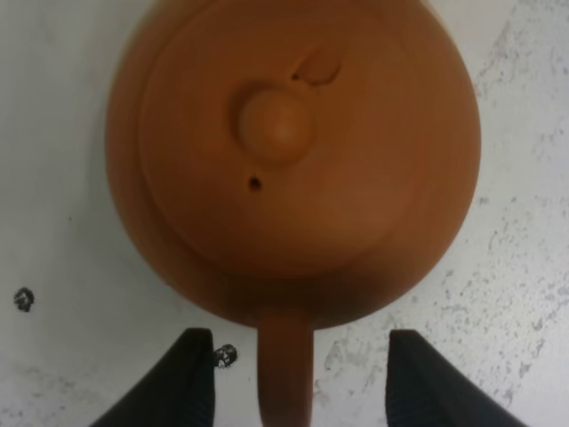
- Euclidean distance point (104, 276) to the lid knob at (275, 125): 10 cm
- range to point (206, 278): 11 cm
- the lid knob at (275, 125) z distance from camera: 10 cm
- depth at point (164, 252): 11 cm
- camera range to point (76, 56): 17 cm
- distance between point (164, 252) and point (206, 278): 1 cm
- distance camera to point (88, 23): 17 cm
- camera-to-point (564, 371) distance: 16 cm
